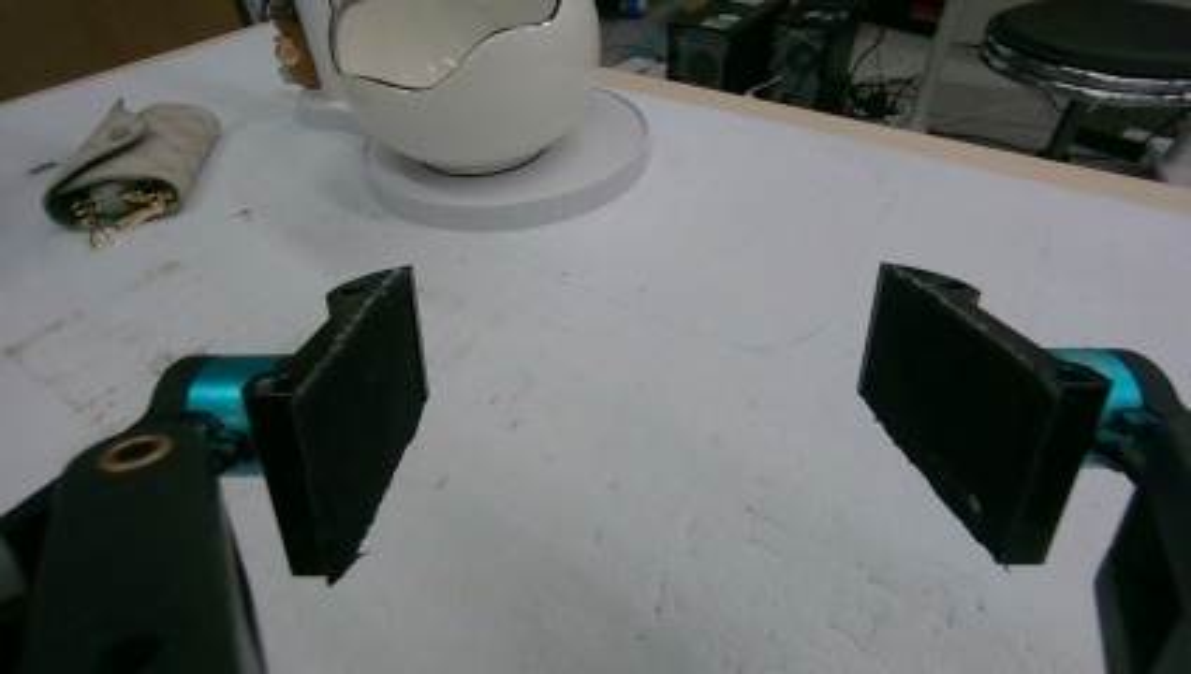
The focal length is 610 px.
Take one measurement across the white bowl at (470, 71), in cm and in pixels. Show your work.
True size ≈ 11.7 cm
Edges: (344, 87), (591, 87)
Size in pixels = 591 − 344 = 247 px
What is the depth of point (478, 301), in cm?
26.7
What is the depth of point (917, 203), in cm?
31.3
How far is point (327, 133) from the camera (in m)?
0.403
